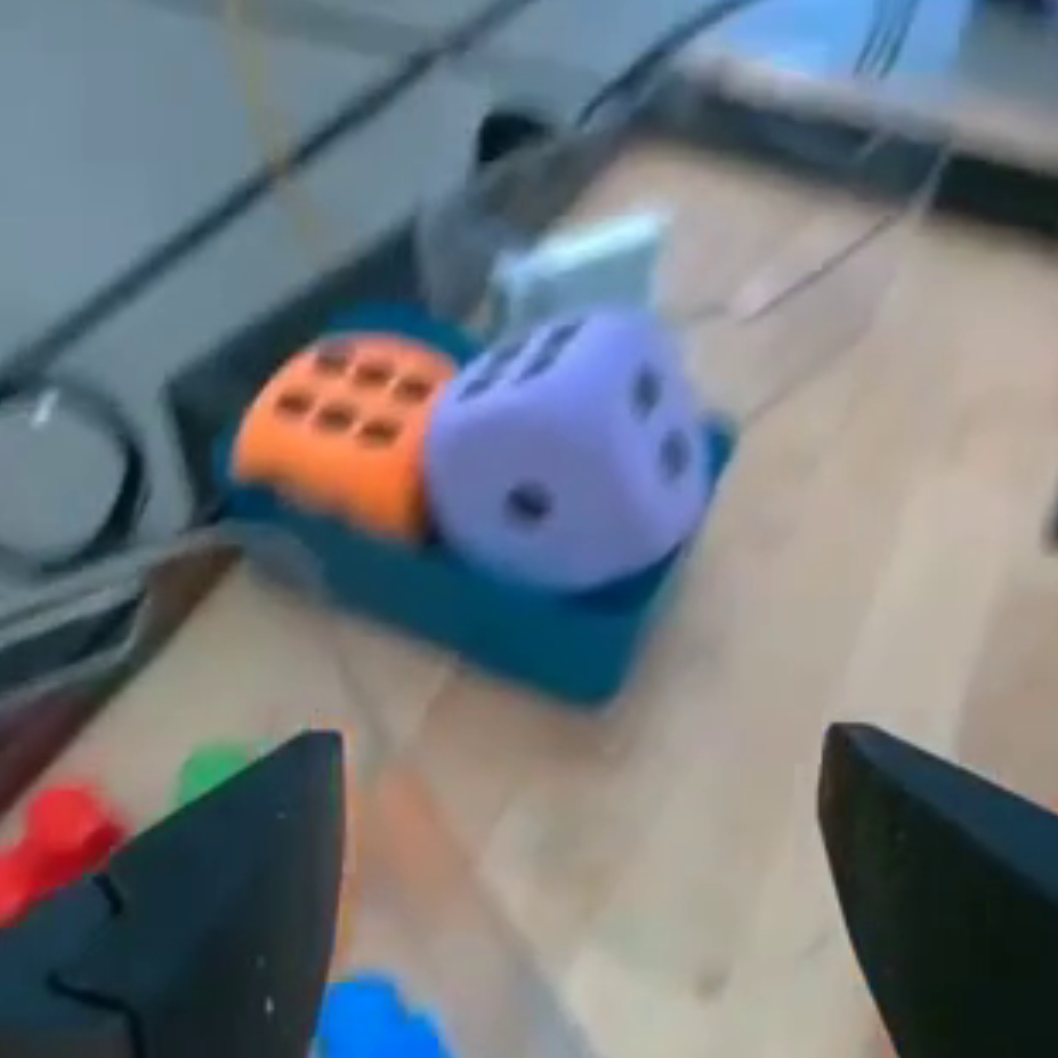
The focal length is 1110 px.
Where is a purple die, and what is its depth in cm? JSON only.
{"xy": [570, 439], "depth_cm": 36.8}
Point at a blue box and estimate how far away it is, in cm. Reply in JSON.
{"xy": [559, 641], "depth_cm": 40.4}
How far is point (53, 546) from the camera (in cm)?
163.6
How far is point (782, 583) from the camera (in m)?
0.48
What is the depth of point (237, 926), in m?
0.07
